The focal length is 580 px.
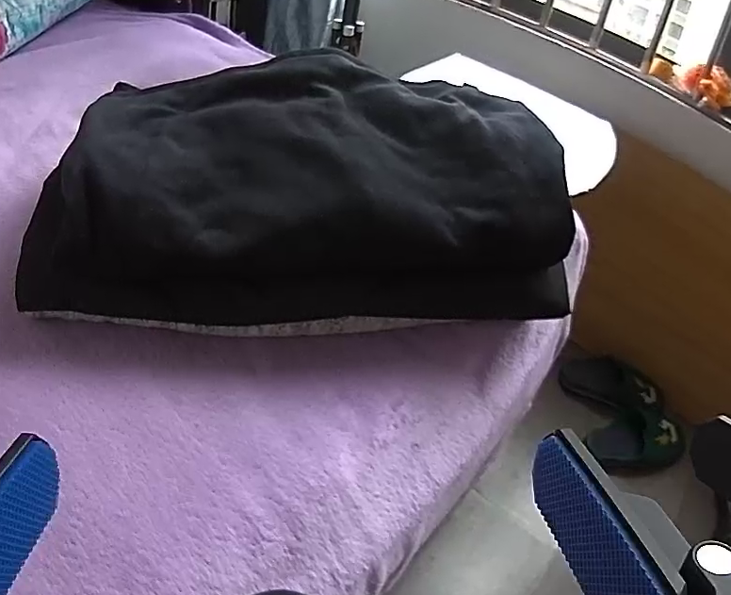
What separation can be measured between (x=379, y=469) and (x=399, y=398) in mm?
78

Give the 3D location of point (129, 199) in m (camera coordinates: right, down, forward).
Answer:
(-0.212, -0.089, 0.491)

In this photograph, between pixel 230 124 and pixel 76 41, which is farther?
pixel 76 41

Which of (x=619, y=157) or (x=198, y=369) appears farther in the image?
(x=619, y=157)

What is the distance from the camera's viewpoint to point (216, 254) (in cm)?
49.7

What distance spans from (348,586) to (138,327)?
0.318 m

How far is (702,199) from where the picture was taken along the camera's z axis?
1066mm

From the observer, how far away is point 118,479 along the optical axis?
432 mm

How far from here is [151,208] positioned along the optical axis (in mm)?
492

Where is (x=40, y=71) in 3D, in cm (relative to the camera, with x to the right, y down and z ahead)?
(-60.0, -42.9, 91.4)

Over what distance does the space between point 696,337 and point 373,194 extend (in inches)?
41.12

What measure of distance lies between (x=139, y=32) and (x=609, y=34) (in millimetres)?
1030

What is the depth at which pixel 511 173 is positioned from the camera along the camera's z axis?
56.8cm

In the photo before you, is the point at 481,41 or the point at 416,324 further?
the point at 481,41

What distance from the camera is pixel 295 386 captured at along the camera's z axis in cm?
53.6

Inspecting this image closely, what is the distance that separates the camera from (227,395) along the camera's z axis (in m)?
0.515

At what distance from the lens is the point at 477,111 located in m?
0.658
